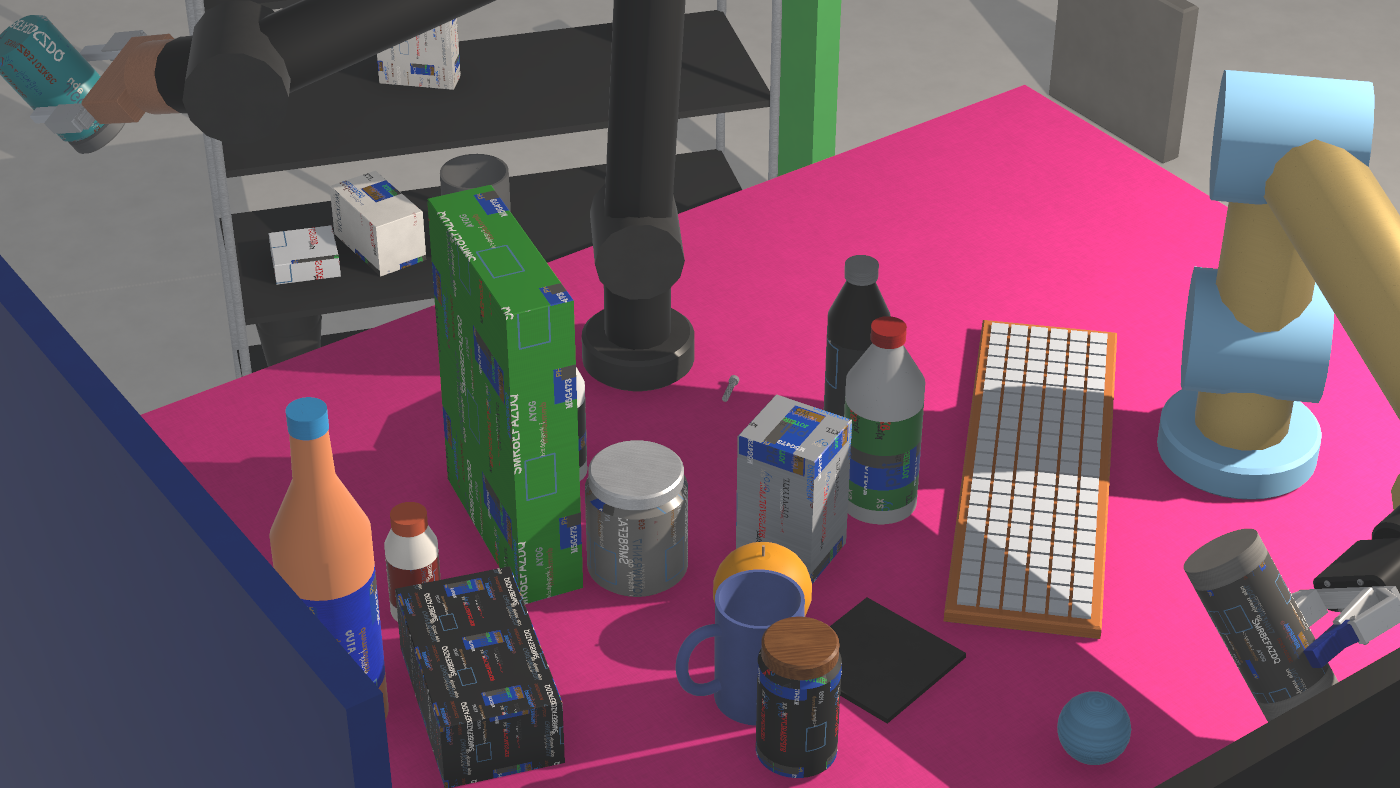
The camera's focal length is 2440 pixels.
Tell which is farther away: the spot at (90,565) or the spot at (208,33).
the spot at (208,33)

Given the bottle seen at (1257,620) and the jar seen at (51,75), return the one closer to the camera.
the bottle

dist the spot at (403,529) to the bottle seen at (1257,620)?
~0.70 meters

Measure the straight-line distance from the box seen at (508,390) to the spot at (356,403).
~0.40 meters

Is the camera more than 3.8 meters away from the box seen at (508,390)? True or false?
false

Range to the spot at (549,517)?
~2.01 meters

For this image, determine the depth of the spot at (38,359).
~1.42 meters

how about the spot at (988,350), is it farther than 4 meters from the camera
True or false?
false

